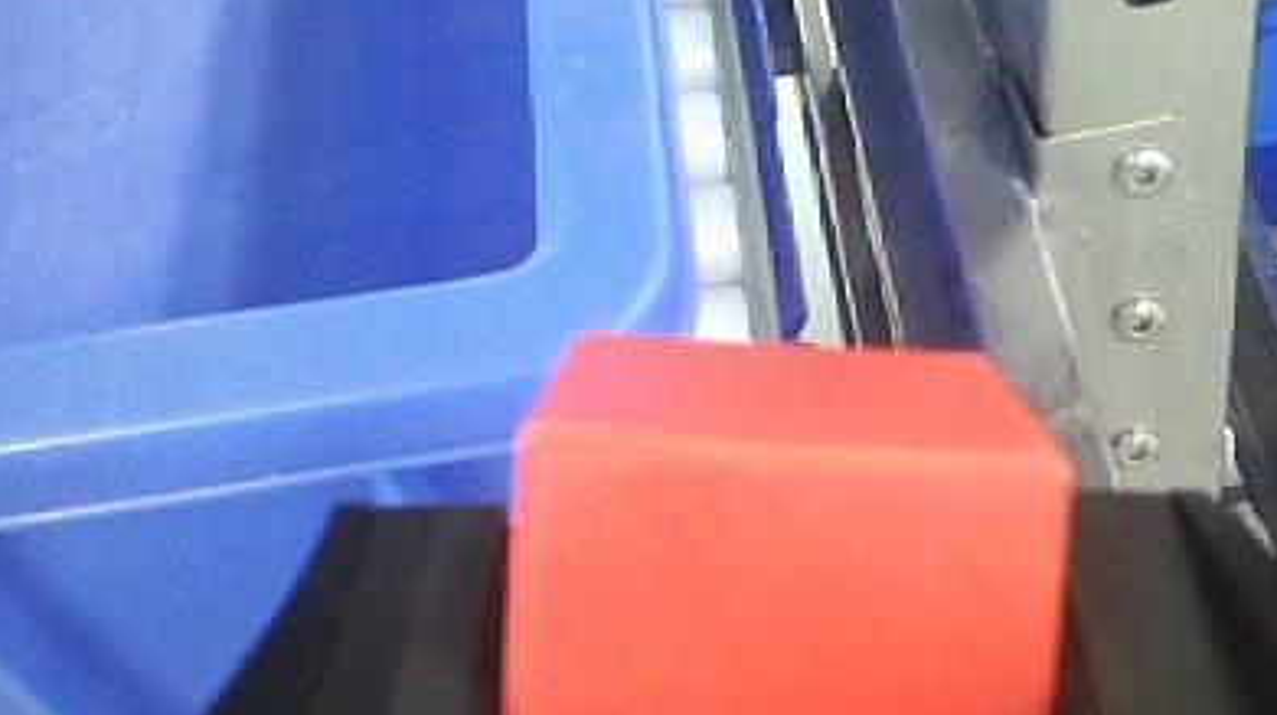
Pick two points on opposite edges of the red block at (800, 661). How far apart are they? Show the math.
Real span ≈ 3.3 cm
Edges: (505, 650), (1060, 672)
Apparent span = √((1060 - 505)² + (672 - 650)²) = 555 px
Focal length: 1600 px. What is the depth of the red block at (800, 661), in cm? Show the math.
Depth = focal length · real span / apparent span = 1600 · 3.3 / 555 = 9.5 cm
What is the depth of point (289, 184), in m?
0.45
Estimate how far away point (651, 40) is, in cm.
22.8
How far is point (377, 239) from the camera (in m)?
0.44
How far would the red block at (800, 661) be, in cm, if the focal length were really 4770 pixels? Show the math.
Depth = focal length · real span / apparent span = 4770 · 3.3 / 555 = 28.4 cm
